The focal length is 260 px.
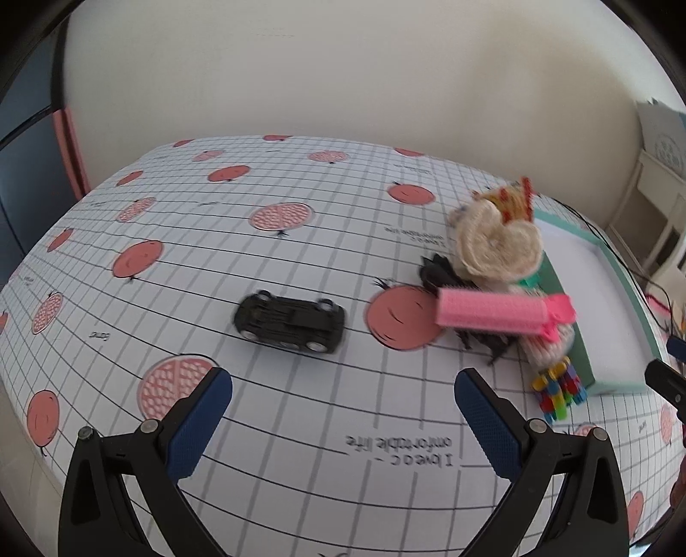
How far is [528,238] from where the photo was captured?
177 millimetres

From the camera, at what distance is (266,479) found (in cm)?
10.8

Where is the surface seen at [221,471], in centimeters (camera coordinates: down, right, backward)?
(9.5, -6.4, -10.6)

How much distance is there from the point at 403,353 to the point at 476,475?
9.3cm

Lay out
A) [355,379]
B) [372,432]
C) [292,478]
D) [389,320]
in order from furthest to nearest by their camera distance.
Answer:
[389,320]
[355,379]
[372,432]
[292,478]

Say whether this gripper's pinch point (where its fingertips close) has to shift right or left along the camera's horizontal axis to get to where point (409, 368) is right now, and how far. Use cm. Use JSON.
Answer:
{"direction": "right", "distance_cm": 4.3}

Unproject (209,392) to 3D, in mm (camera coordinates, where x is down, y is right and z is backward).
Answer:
(35, -48, -82)

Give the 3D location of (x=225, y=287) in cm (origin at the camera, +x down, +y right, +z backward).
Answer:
(-0.5, -9.1, -19.3)

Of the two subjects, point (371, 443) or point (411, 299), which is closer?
point (371, 443)

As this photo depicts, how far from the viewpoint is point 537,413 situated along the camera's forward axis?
13.2cm

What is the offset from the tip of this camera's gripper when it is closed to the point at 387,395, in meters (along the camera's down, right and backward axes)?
(0.024, 0.027, -0.014)

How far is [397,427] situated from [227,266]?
179 mm

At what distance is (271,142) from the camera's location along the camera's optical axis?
0.445m

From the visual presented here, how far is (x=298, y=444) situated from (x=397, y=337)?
0.093 m

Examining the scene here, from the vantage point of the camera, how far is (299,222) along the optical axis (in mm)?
254

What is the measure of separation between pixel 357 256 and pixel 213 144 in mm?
475

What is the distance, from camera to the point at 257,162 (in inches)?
14.64

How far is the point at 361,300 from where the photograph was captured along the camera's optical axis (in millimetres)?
191

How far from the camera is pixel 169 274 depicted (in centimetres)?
20.0

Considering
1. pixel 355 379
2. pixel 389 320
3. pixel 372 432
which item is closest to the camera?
pixel 372 432

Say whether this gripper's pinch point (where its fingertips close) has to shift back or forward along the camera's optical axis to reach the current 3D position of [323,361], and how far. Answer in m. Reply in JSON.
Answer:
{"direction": "forward", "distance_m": 0.027}

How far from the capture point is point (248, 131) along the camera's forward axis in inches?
19.29

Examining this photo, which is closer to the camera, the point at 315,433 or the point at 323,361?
the point at 315,433

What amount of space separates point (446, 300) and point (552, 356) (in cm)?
10.0

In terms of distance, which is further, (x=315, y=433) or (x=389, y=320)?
(x=389, y=320)

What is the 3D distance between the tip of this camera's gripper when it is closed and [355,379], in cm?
2.7

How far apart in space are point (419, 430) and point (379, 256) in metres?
0.147
